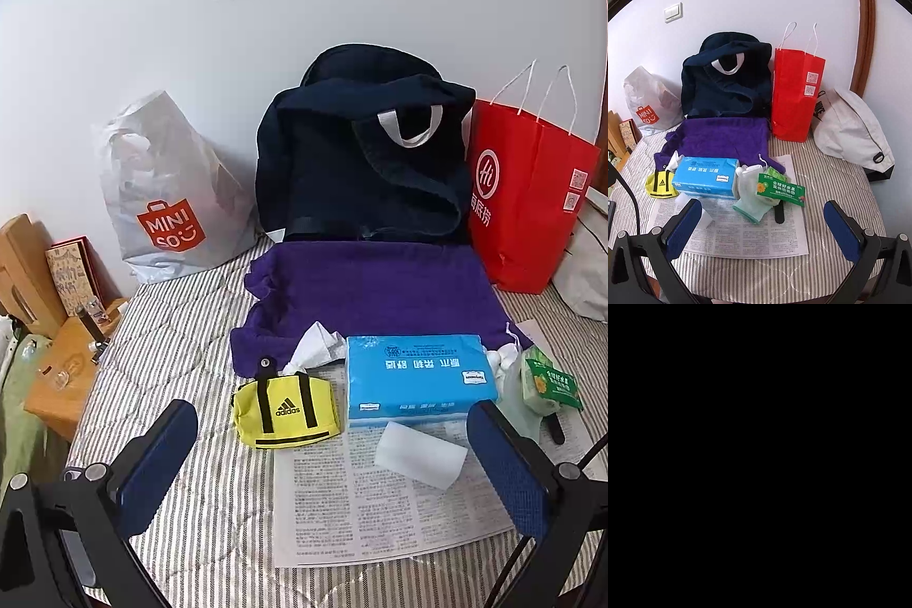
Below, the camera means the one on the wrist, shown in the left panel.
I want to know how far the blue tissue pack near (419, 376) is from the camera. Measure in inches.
About 12.1 in.
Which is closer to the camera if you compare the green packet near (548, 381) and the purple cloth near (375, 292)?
The green packet, by the look of it.
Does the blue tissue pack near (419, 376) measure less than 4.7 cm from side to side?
No
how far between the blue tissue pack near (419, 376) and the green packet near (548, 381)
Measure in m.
Looks like 0.160 m.
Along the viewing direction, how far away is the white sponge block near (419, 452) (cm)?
That's 25.8 cm.
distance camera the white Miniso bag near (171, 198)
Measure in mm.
It's about 387 mm away.
